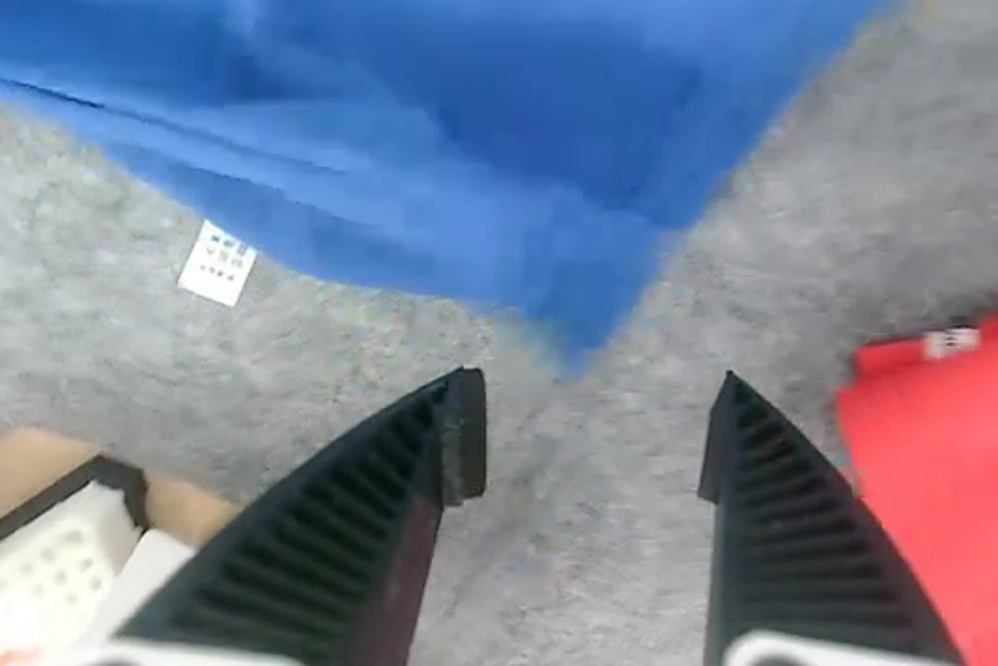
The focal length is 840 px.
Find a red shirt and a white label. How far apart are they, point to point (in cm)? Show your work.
Red shirt: pixel (991, 464), depth ≈ 20.3 cm
White label: pixel (213, 260), depth ≈ 21.5 cm
Offset in the image plane ≈ 19.8 cm
Depth offset = 21.5 − 20.3 = 1.2 cm
Distance = √(offset in the image plane² + depth offset²) = √(19.8² + 1.2²) = 19.8 cm
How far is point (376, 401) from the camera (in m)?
0.232
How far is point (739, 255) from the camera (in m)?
0.207
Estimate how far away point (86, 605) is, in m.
0.249
